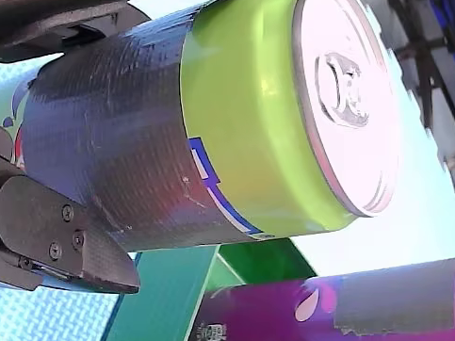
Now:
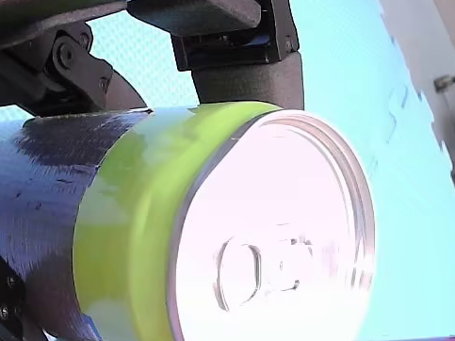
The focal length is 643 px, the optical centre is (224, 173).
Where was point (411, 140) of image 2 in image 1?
hidden
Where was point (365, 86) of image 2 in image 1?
hidden
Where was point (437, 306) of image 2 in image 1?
[407, 204]
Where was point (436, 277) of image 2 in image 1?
[403, 177]
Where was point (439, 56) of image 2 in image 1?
out of view
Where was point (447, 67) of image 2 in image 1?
out of view
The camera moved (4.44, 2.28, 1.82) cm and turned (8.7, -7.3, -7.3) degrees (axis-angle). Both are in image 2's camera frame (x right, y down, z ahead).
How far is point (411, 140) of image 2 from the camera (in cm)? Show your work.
Match in image 1: hidden, so can't triangulate
Depth: about 51.8 cm
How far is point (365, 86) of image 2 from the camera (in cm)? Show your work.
Match in image 1: hidden, so can't triangulate
Depth: about 47.2 cm
